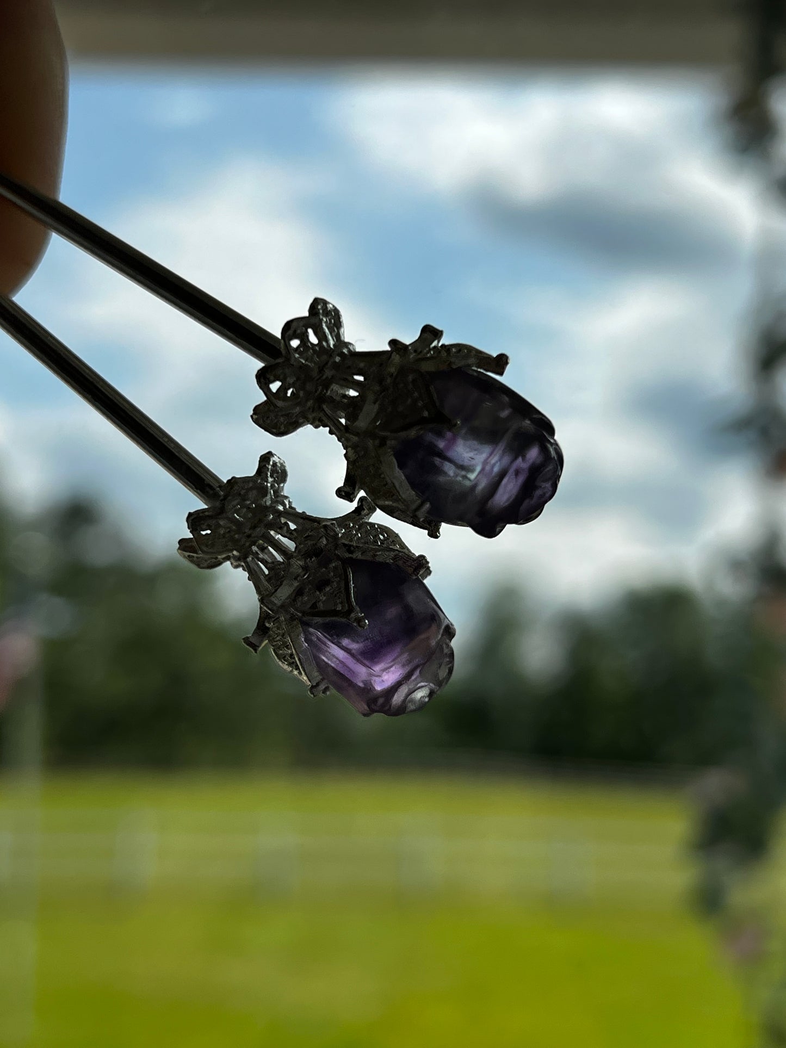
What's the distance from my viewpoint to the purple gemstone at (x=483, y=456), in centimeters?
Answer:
13.9
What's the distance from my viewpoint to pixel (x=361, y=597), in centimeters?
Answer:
14.4
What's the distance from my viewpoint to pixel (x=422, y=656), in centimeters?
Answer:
14.3
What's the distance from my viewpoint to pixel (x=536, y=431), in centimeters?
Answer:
14.0
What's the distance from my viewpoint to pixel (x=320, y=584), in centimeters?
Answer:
14.5
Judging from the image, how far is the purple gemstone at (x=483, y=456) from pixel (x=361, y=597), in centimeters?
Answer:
1.6
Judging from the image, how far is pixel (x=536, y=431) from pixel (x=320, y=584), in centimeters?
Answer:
2.3
